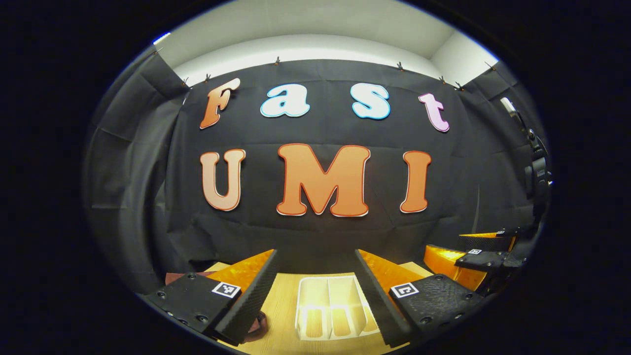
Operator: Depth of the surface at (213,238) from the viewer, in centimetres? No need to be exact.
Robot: 62 cm
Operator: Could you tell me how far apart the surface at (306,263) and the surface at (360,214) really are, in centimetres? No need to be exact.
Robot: 34 cm
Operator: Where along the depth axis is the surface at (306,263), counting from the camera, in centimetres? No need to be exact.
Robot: 61 cm
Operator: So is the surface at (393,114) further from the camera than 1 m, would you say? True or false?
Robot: false
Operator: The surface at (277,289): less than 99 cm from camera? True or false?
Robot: true
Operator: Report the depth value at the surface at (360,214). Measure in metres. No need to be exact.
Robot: 0.58 m
